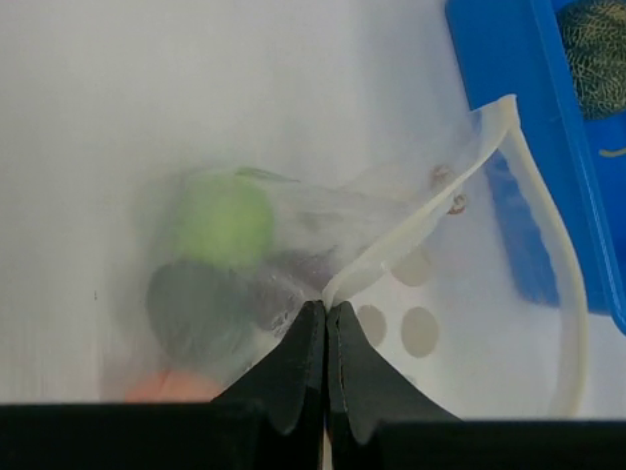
Is the distance from the camera to point (605, 454) greater than the distance to point (113, 47)? Reply YES or NO. NO
Is the distance from the camera to point (21, 348) greater than the distance to point (568, 41)? Reply YES or NO. NO
Is the distance from the camera to point (128, 376) greater than the distance to point (322, 55)? Reply YES or NO. NO
What's the 3D distance point (128, 376) to point (113, 47) (centimeters)? Just the number. 23.2
Need depth of point (71, 381) from the camera. (in centimeters) Just the number. 33.3
Quick check: how far is point (568, 41) from point (322, 55) (centimeters)? Just the number. 24.4
